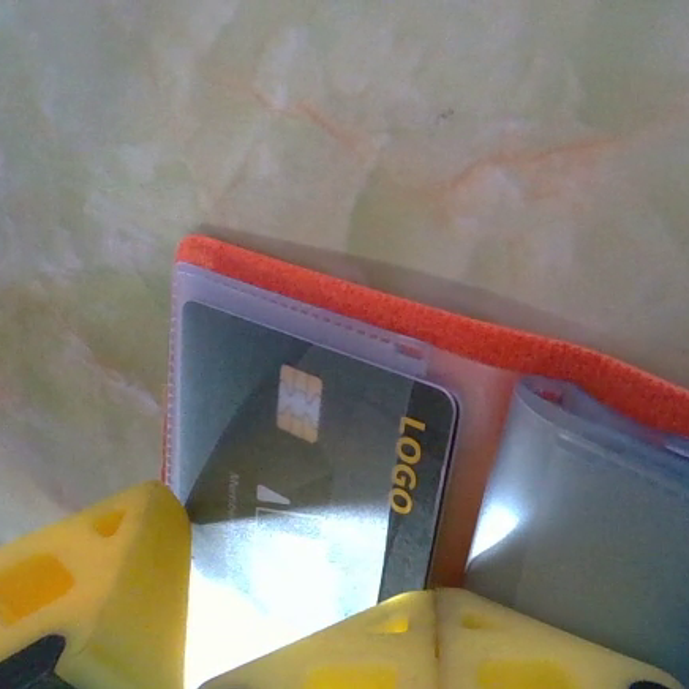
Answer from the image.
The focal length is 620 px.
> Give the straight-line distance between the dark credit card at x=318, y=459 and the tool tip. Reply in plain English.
The distance separating the dark credit card at x=318, y=459 from the fingertips is 31 mm.
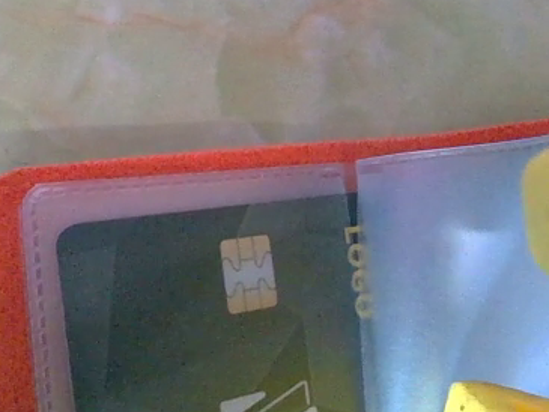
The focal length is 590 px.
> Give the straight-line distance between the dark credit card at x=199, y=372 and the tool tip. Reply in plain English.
The distance separating the dark credit card at x=199, y=372 from the fingertips is 11 mm.
